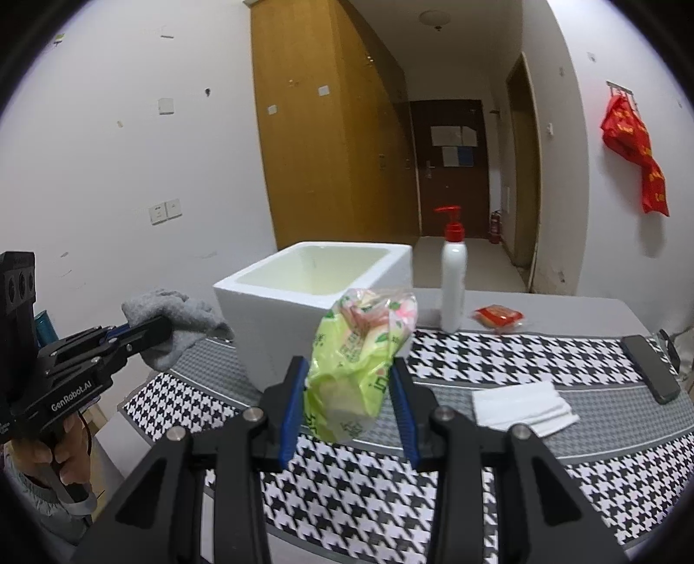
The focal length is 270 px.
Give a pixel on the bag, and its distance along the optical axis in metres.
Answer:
(356, 369), 0.095 metres

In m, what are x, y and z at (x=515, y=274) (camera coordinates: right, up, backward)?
(1.699, 0.208, -2.309)

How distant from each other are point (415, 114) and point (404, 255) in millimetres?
3814

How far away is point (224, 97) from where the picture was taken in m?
1.076

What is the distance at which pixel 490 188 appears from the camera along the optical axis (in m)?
3.117

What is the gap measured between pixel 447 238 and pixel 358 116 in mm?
1470

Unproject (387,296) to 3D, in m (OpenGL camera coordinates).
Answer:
(0.020, 0.000, -0.133)

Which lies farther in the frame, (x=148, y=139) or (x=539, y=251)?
(x=539, y=251)

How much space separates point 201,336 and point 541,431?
0.336 metres

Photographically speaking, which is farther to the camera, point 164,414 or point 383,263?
point 164,414

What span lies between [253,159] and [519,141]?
2.428 m

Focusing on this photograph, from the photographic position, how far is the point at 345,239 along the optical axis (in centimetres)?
154.3

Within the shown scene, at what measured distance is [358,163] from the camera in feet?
4.745

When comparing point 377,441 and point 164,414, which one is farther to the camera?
point 164,414

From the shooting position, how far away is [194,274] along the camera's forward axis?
1150mm

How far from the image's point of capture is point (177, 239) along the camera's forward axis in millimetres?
1030

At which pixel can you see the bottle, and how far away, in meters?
(453, 286), 0.374 meters

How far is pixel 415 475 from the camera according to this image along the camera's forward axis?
0.679 feet

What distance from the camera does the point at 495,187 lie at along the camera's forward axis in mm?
3080
